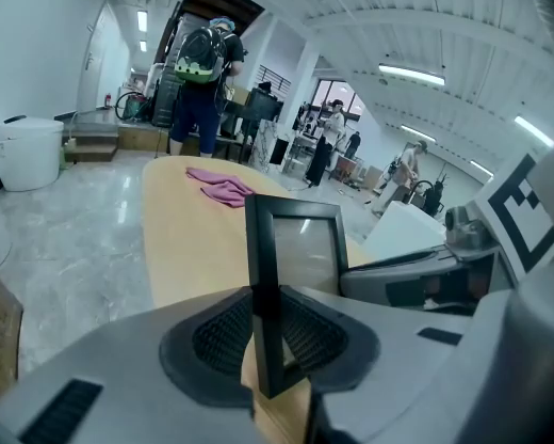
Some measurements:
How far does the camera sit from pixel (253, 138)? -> around 250.2 centimeters
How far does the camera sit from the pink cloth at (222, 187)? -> around 39.7 centimeters
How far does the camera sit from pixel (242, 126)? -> around 228.5 centimeters
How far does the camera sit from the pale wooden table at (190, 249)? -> around 22.1 centimeters
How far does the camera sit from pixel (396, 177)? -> around 236.6 centimeters
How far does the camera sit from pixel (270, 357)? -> around 9.8 centimeters
